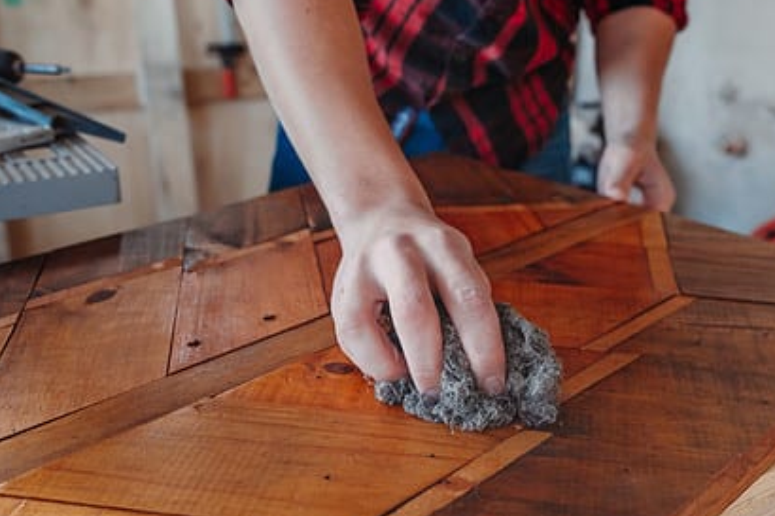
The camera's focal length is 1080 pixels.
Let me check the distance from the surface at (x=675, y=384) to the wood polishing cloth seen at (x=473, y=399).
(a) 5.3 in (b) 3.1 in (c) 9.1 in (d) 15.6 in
a

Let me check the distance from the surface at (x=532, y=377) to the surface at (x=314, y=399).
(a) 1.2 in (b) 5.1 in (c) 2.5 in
b

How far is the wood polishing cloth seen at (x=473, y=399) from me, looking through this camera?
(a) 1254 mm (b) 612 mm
b

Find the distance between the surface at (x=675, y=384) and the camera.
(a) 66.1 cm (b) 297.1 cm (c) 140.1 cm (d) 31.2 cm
a

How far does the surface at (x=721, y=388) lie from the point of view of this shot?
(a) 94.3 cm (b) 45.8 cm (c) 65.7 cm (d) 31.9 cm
c

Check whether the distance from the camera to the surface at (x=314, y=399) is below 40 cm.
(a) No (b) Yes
a

